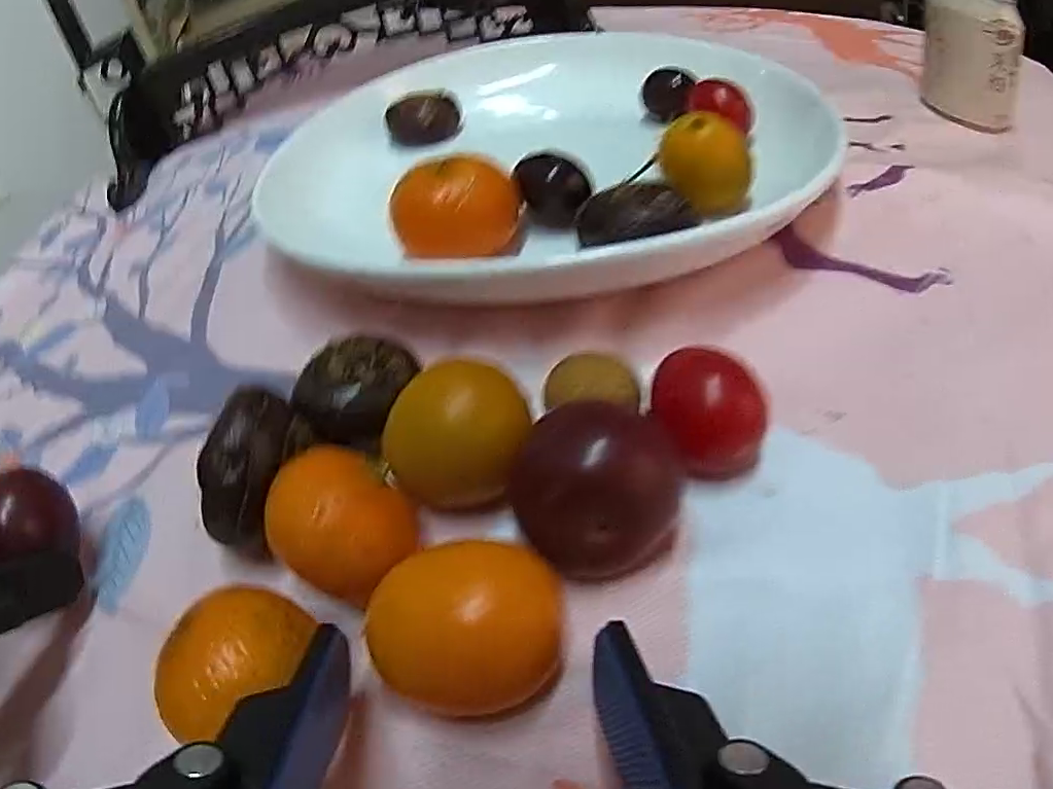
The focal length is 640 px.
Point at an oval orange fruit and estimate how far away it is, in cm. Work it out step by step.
Pixel: (462, 628)
Edge pixels: (363, 629), (564, 629)
Size in the image = 564 - 363 = 201 px
Real size ≈ 3.9 cm
Depth = focal length · real size / size in the image = 640 · 3.9 / 201 = 12.4 cm
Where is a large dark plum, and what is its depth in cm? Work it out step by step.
Pixel: (593, 487)
Edge pixels: (579, 582), (608, 401)
Size in the image = √((608 - 579)² + (582 - 401)²) = 183 px
Real size ≈ 3.8 cm
Depth = focal length · real size / size in the image = 640 · 3.8 / 183 = 13.3 cm
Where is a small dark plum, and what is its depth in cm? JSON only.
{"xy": [24, 515], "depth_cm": 15.2}
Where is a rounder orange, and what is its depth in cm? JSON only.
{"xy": [223, 660], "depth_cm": 11.2}
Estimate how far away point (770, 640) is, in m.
0.122
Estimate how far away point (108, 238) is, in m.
0.376
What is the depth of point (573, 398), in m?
0.151
